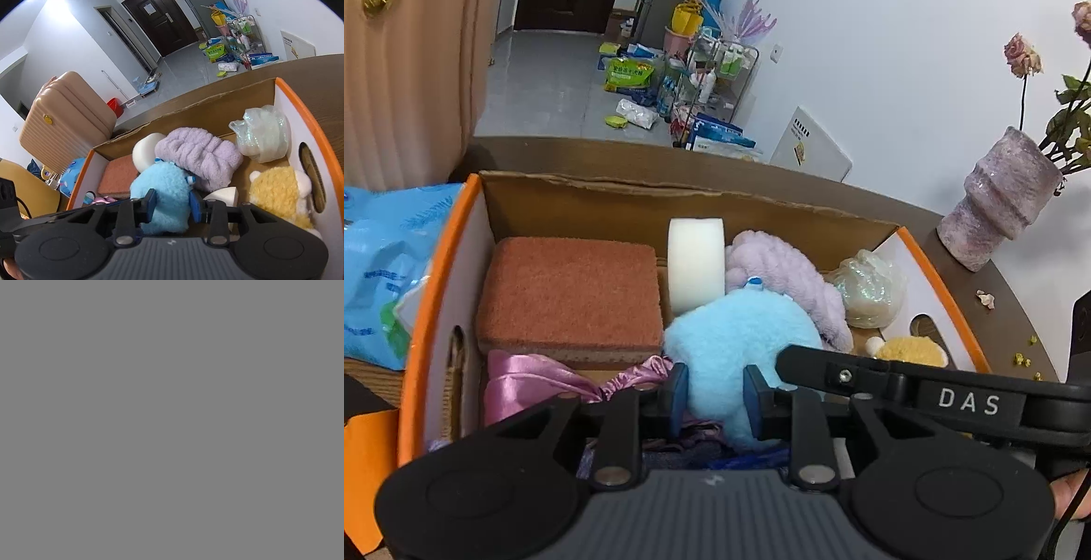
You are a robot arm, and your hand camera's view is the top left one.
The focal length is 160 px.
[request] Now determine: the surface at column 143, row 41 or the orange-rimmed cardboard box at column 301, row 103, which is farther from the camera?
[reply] The surface at column 143, row 41
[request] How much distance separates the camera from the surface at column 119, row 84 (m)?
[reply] 2.389 m
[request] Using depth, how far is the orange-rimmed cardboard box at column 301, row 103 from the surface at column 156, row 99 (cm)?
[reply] 235.3 cm
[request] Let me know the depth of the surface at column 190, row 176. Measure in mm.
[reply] 163 mm
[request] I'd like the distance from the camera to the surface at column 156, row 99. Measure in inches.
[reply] 90.2 in
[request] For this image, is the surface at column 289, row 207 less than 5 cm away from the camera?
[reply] Nope
